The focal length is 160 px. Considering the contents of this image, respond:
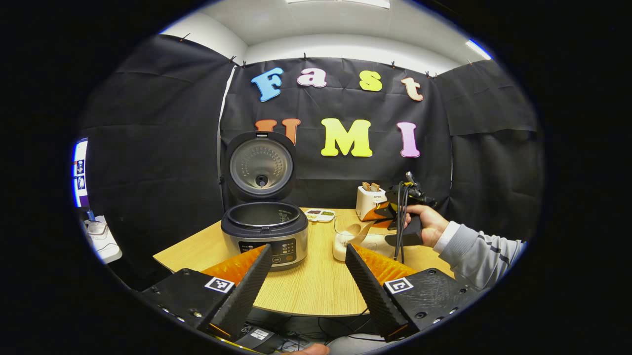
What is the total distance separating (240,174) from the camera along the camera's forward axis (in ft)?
1.44

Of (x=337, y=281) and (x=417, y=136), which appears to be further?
(x=417, y=136)

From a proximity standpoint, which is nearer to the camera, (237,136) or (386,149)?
(237,136)

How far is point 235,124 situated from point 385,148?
1.04 metres

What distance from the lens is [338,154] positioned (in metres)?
0.96

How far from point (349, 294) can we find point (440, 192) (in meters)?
0.99

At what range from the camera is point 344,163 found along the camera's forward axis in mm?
965

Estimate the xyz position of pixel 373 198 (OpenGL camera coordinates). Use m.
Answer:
(0.249, -0.095, -0.642)

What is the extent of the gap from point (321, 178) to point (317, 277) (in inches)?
28.50

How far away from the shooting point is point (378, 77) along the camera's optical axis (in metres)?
0.88

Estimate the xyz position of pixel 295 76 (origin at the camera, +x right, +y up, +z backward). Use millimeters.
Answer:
(-151, 861, -921)

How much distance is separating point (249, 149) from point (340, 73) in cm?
99.8

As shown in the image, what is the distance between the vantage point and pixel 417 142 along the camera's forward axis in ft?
2.96

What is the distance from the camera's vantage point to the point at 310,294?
243 mm

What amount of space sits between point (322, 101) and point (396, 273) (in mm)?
1081

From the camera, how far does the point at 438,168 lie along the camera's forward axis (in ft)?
2.76

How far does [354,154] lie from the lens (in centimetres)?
95.8

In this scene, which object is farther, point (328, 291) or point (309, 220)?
point (309, 220)

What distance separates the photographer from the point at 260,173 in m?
0.47

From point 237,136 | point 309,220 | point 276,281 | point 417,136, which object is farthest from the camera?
point 417,136

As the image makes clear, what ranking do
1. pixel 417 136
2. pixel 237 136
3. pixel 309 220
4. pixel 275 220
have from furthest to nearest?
pixel 417 136, pixel 309 220, pixel 275 220, pixel 237 136

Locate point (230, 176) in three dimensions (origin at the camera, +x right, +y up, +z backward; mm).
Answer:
(-253, 9, -423)

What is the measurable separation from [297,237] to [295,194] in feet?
2.22
